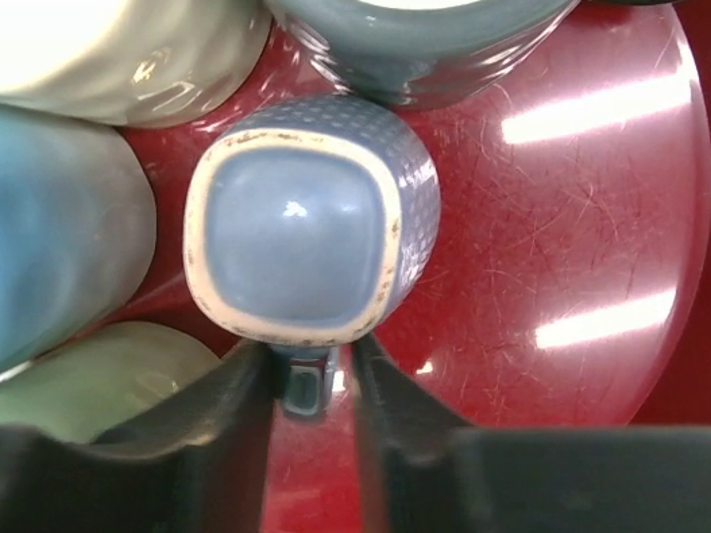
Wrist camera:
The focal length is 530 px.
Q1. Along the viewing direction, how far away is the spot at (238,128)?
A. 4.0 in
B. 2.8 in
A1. A. 4.0 in

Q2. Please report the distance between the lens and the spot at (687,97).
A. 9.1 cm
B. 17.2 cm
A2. B. 17.2 cm

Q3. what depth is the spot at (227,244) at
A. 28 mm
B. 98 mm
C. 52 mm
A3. B. 98 mm

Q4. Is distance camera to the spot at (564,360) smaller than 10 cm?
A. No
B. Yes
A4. A. No

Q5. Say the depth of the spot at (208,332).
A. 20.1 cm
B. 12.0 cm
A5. A. 20.1 cm

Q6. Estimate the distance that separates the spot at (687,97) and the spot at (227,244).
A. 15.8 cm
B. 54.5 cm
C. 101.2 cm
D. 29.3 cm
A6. A. 15.8 cm

